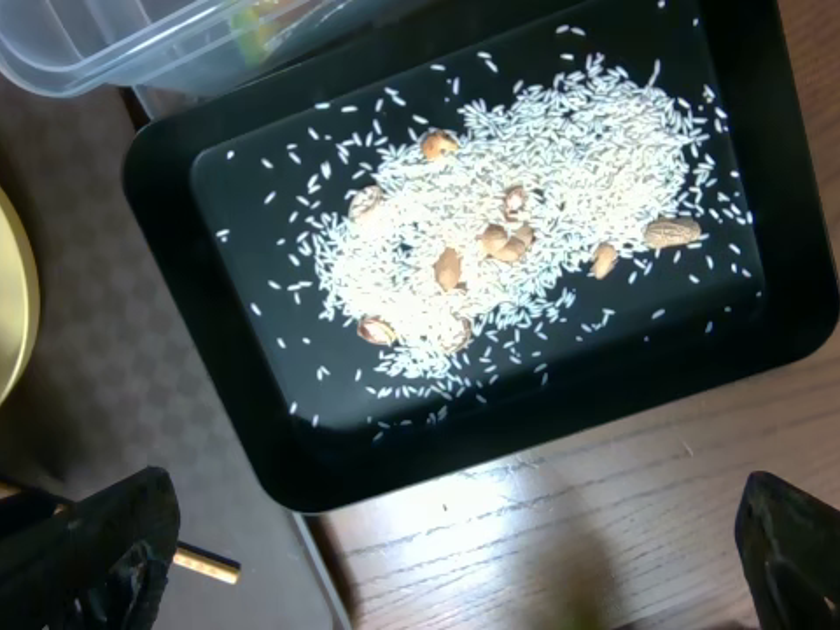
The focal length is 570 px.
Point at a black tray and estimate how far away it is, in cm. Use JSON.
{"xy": [753, 315], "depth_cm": 28.3}
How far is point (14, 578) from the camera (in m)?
0.06
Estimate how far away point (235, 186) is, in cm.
27.3
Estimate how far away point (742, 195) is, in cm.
27.1
